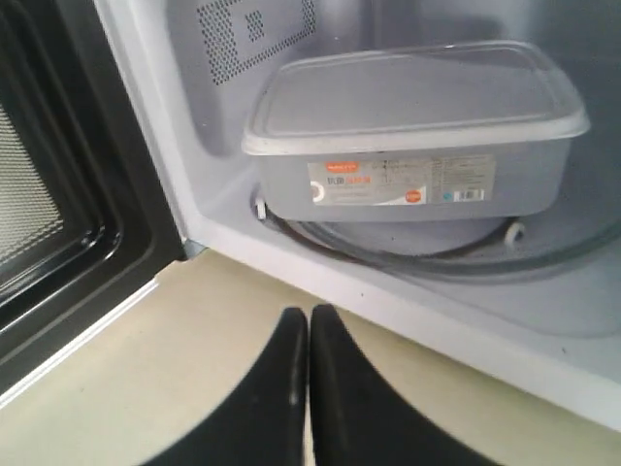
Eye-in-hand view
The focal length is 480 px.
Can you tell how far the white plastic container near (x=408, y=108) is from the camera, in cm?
Around 27.5 cm

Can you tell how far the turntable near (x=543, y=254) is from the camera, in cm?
Around 26.9 cm

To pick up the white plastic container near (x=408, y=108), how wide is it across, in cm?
Around 18.2 cm

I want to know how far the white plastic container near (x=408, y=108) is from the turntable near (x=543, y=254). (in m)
Around 0.112 m

